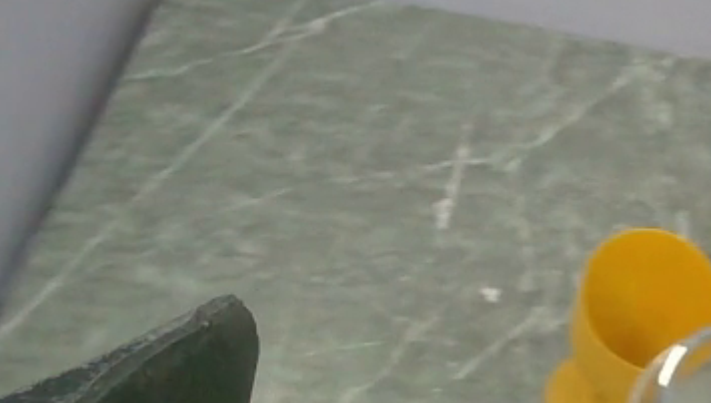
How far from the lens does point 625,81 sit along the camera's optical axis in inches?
28.62

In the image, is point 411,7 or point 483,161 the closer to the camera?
point 483,161

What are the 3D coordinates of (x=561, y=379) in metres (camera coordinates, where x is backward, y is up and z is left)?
(-0.582, -0.123, -0.142)

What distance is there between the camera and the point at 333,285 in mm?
638

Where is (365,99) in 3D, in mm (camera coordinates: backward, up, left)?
(-727, 84, -11)

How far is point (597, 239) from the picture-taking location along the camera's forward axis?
0.645m

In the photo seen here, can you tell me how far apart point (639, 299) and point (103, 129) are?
17.30 inches

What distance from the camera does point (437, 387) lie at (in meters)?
0.591

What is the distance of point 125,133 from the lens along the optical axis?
720 millimetres

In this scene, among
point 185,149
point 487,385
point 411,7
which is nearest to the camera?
point 487,385

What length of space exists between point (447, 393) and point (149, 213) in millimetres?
259

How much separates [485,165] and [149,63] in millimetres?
289

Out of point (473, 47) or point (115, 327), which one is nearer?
point (115, 327)

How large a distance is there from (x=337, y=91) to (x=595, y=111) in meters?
0.216

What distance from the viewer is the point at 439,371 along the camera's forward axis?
1.958ft

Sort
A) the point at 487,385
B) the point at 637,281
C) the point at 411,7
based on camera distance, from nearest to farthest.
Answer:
the point at 637,281 → the point at 487,385 → the point at 411,7

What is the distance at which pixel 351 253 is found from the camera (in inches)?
25.61

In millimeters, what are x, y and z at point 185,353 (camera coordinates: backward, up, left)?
(-126, -21, 22)

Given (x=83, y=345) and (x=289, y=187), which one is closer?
(x=83, y=345)

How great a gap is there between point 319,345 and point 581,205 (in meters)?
0.227

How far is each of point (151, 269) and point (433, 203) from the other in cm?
20.8

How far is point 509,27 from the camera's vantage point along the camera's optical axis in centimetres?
76.6

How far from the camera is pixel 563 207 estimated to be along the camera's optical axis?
66.2cm
